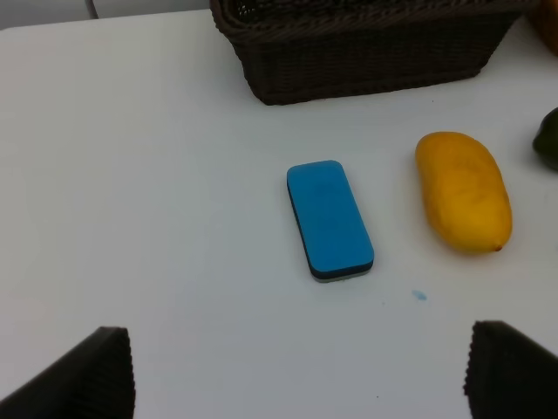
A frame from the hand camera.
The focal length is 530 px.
The eraser seen at (330, 220) appears at a camera distance of 0.417 m.
The range from the camera to the spot at (451, 285) is 0.396 m.
The distance from the camera to the spot at (311, 121) comes out to 0.503 m.
Looking at the spot at (350, 381) and the spot at (303, 94), the one further back is the spot at (303, 94).
